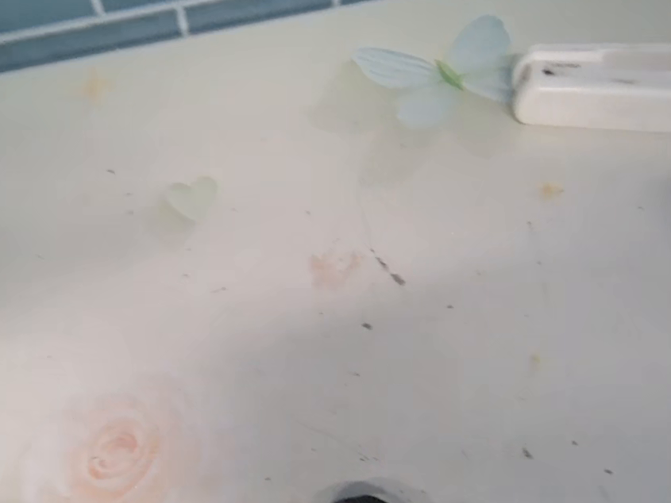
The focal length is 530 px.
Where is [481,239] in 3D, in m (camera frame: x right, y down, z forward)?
(0.077, -0.003, 0.329)

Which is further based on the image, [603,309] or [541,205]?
[541,205]

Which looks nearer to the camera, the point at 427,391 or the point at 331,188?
the point at 427,391

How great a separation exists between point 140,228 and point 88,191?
51 millimetres

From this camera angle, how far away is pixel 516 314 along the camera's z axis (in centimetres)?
30.4

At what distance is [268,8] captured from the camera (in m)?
0.46

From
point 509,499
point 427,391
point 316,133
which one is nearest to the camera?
point 509,499

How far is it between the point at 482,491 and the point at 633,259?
0.15 meters

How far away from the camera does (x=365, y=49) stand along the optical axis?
1.373ft

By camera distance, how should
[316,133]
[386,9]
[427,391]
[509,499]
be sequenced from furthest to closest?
[386,9] → [316,133] → [427,391] → [509,499]

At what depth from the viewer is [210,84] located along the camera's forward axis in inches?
15.66

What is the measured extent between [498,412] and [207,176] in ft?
0.70

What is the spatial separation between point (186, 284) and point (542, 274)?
0.637 feet

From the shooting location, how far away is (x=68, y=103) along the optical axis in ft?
1.26

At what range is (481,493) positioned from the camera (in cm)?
25.1

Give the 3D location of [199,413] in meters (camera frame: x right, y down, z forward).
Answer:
(-0.070, 0.078, 0.260)

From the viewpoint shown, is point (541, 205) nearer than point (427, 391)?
No

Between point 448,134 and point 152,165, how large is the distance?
0.19 metres

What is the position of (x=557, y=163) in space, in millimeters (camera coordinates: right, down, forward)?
(125, -45, 362)

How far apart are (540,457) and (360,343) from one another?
0.308 ft

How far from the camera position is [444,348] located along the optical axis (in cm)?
29.0

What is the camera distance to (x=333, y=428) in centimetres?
26.2

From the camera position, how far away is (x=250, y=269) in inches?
12.23
